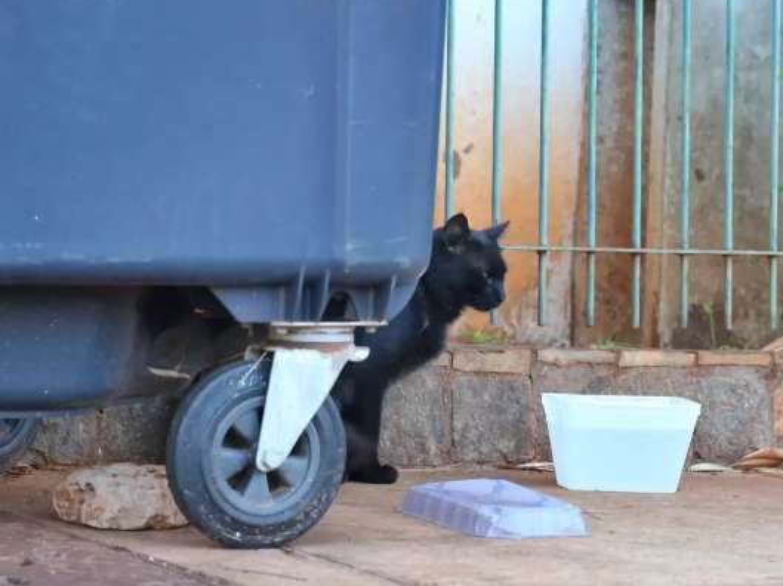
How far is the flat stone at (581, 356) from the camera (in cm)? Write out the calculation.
Edge pixels: (536, 356), (617, 359)
True span ≈ 23.6 cm
Span in the image = √((617 − 536)² + (359 − 356)²) = 81 px
Focal length ≈ 3050 px
Depth = focal length × true span / span in the image = 3050 × 23.6 / 81 = 888.6 cm
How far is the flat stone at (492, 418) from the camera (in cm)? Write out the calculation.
Edge pixels: (493, 373), (493, 464)
True span ≈ 25.8 cm
Span in the image = 464 − 373 = 91 px
Depth = focal length × true span / span in the image = 3050 × 25.8 / 91 = 864.7 cm
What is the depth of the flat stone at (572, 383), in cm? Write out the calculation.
Edge pixels: (550, 361), (550, 460)
True span ≈ 28.4 cm
Span in the image = 460 − 361 = 99 px
Depth = focal length × true span / span in the image = 3050 × 28.4 / 99 = 874.9 cm
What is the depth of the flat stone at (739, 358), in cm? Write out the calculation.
Edge pixels: (696, 357), (773, 358)
True span ≈ 22.5 cm
Span in the image = √((773 − 696)² + (358 − 357)²) = 77 px
Depth = focal length × true span / span in the image = 3050 × 22.5 / 77 = 891.2 cm
